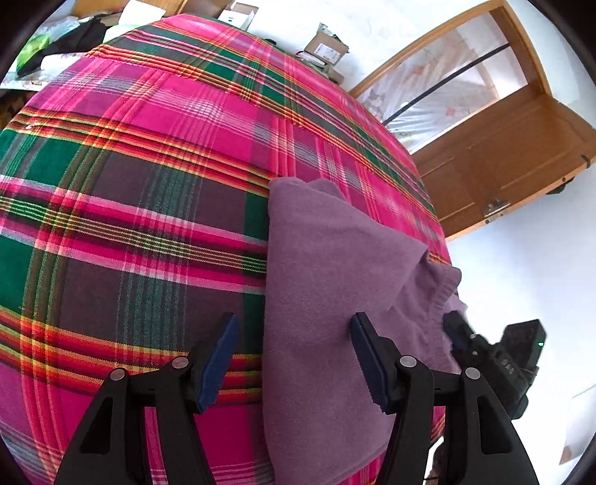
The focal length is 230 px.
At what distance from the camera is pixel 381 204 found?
11.79 inches

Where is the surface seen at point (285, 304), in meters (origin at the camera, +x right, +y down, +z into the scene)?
(-0.006, 0.024, 0.114)

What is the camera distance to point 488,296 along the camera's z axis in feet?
3.151

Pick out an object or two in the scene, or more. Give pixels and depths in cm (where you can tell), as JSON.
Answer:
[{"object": "wooden door", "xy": [503, 157]}, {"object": "purple sweater", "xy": [328, 261], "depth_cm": 13.3}, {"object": "hem", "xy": [439, 293], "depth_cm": 22.1}]

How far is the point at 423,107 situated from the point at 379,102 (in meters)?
0.366

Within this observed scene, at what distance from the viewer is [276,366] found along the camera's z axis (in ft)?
0.339

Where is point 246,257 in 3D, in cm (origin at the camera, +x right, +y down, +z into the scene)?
(-3.2, 0.0, 14.4)

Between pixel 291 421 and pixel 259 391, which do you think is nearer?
pixel 291 421

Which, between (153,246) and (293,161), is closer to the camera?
(153,246)

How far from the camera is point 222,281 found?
0.421ft

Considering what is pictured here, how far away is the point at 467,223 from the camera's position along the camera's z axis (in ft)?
3.120

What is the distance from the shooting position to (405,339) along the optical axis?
0.543 ft

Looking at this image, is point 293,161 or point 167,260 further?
point 293,161

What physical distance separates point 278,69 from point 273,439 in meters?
0.456

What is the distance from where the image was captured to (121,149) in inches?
4.20

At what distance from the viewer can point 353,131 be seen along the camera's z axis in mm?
356

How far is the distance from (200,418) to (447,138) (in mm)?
2070

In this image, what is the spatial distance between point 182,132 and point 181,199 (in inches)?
2.49
